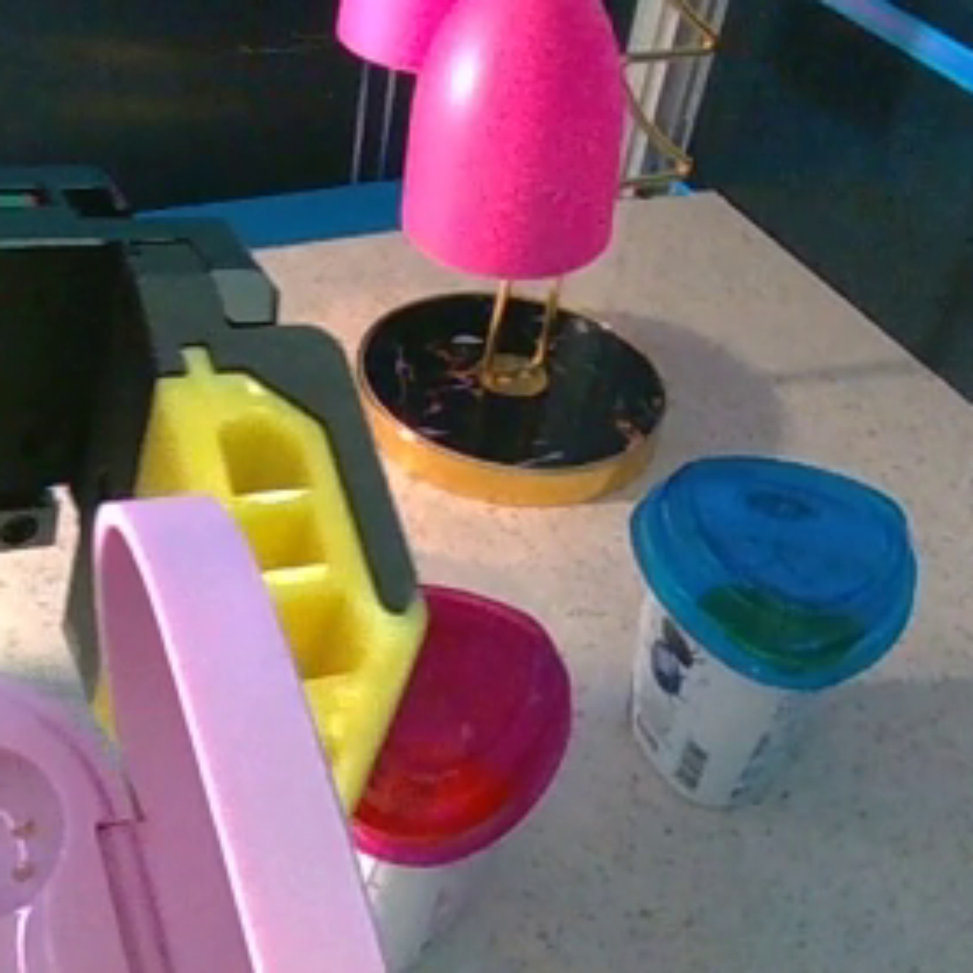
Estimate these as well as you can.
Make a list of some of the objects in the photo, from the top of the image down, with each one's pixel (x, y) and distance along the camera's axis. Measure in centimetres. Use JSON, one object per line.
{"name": "blue lid container", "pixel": [792, 575], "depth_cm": 46.6}
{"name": "red lid container", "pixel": [484, 722], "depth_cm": 39.7}

